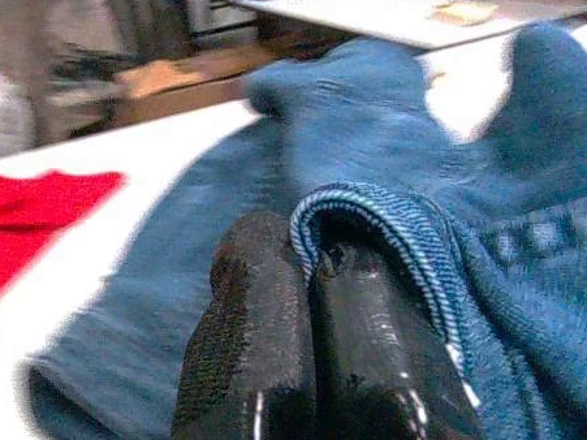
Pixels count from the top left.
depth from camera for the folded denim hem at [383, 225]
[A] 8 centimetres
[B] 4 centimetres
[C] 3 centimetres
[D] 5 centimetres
A
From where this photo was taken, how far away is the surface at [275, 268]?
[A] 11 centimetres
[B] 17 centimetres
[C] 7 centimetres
C
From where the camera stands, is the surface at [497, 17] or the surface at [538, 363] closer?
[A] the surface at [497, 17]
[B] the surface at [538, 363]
B
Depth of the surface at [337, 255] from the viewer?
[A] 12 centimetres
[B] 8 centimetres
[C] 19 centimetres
B
